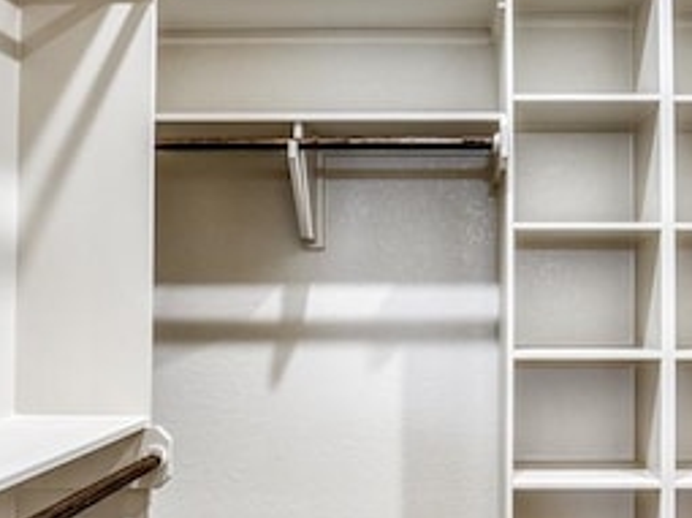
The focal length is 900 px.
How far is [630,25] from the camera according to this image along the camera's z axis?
2372mm

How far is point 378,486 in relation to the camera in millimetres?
2379

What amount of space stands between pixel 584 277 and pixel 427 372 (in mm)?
493

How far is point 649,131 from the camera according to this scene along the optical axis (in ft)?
7.19

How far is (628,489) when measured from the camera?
217 centimetres

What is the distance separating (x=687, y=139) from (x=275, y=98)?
1.11m

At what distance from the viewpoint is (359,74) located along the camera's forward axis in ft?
8.01

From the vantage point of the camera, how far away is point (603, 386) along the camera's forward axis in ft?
7.59

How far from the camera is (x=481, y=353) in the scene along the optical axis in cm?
237

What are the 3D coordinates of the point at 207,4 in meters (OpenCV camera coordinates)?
(-0.32, -0.61, 2.28)

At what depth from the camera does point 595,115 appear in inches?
87.1

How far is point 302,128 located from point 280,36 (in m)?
0.39

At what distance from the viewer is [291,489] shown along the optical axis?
240 centimetres

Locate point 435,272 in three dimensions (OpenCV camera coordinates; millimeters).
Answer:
(246, 39, 2387)

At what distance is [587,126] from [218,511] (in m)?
1.42

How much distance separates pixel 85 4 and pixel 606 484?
4.88 feet

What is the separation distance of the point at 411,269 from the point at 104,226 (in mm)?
913

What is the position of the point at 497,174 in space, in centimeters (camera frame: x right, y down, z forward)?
(39, -21, 227)
